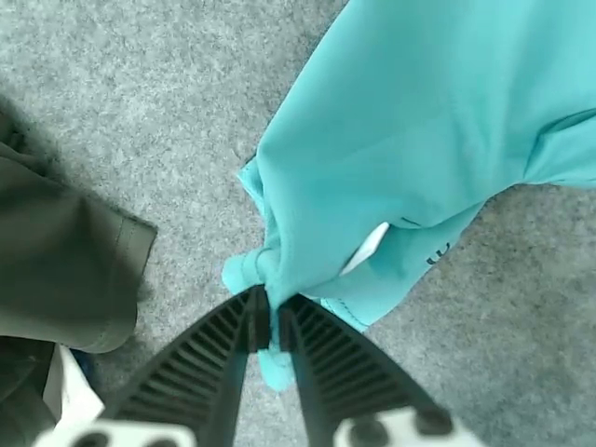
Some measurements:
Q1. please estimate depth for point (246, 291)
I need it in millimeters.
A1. 127

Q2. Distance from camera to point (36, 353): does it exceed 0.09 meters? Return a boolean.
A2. True

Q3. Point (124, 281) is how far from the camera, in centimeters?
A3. 22.4

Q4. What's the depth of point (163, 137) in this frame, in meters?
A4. 0.221

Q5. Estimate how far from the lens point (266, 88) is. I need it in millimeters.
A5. 210

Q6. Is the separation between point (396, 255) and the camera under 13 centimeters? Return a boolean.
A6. False

